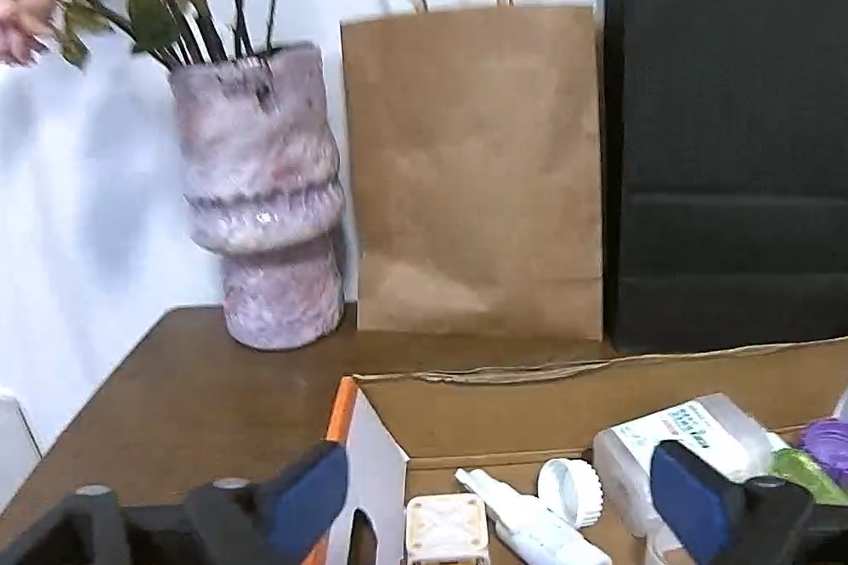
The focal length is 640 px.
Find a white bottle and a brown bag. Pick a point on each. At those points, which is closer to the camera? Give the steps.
White bottle: at (539, 535), depth ≈ 29.0 cm
Brown bag: at (472, 110), depth ≈ 47.0 cm
Depths: 29.0 < 47.0
Answer: white bottle
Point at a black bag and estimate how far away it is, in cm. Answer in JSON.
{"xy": [760, 63], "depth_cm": 40.2}
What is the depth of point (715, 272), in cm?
46.7
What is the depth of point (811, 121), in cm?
41.6
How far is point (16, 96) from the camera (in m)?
0.52
